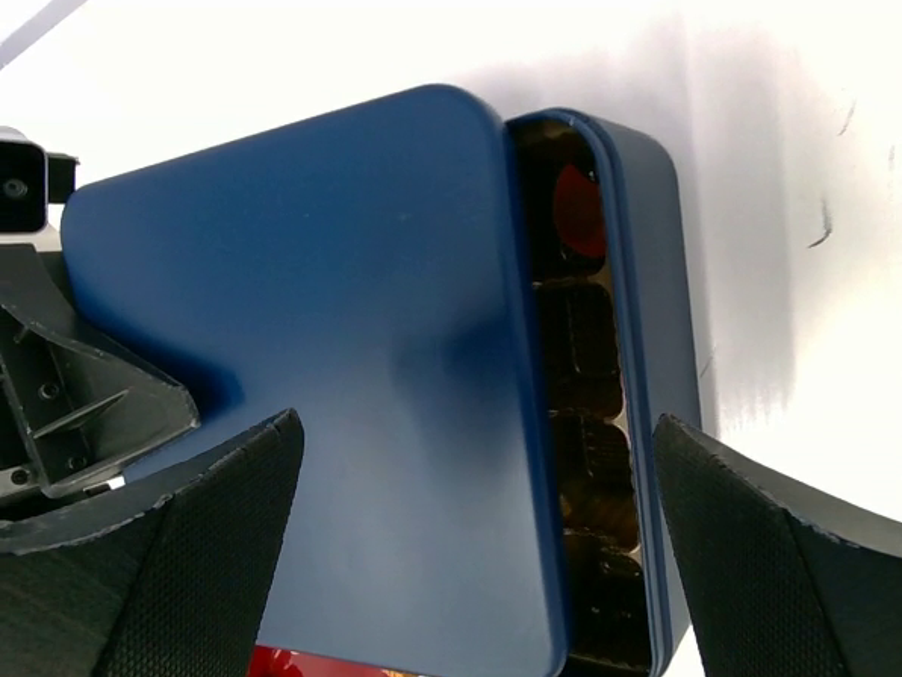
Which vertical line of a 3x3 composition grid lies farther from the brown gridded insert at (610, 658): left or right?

left

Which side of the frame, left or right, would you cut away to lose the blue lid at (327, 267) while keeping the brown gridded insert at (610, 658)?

left

